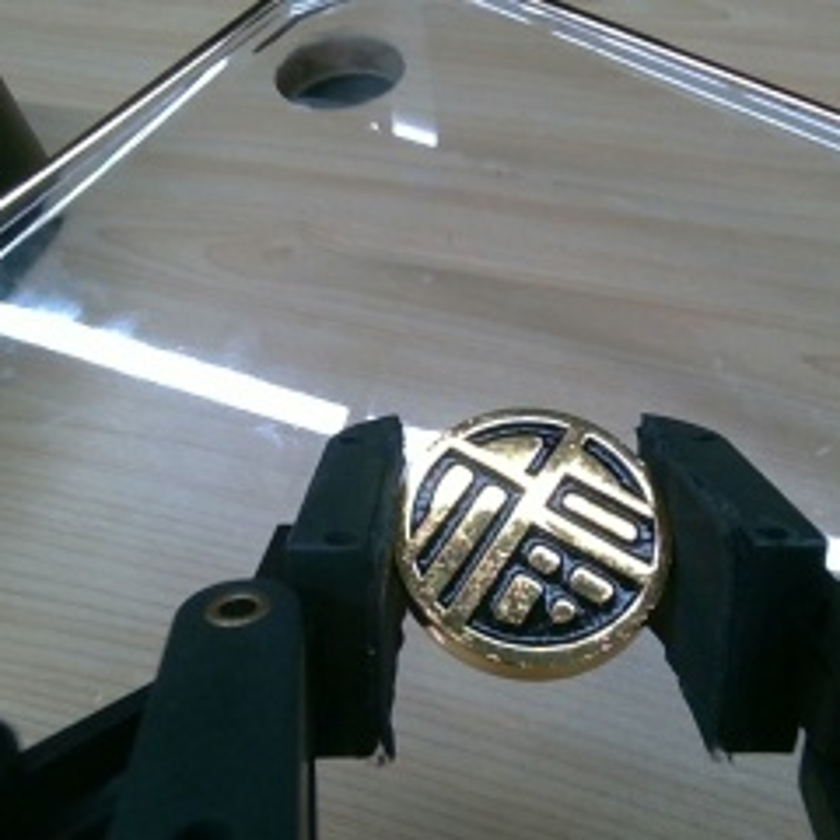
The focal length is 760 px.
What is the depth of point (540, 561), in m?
0.086
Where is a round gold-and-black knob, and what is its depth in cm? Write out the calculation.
Location: (530, 537)
Edges: (535, 411), (535, 677)
Size in the image = 677 - 411 = 266 px
Actual size: about 3.2 cm
Depth = focal length * actual size / size in the image = 760 * 3.2 / 266 = 9.1 cm
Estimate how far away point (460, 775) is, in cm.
15.5
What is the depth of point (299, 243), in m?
0.241
